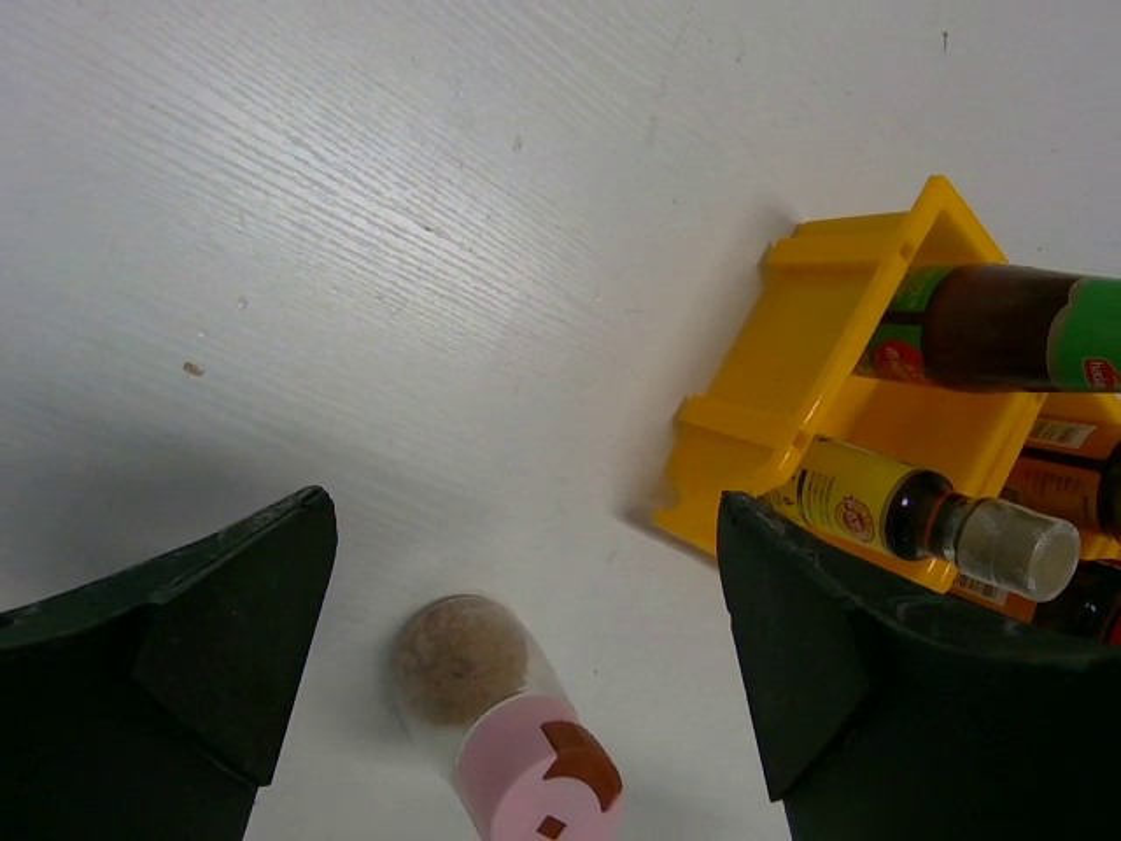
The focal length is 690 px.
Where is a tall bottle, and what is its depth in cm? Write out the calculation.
Position in the image: (971, 328)
Edge pixels: (988, 390), (991, 266)
Size in pixels = √((991 − 988)² + (390 − 266)²) = 124 px
True size ≈ 4.8 cm
Depth = focal length × true size ÷ size in pixels = 690 × 4.8 ÷ 124 = 26.7 cm
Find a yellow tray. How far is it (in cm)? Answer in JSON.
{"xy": [783, 389], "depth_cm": 28.6}
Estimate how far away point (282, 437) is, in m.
0.260
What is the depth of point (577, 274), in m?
0.300
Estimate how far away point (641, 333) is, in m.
0.318
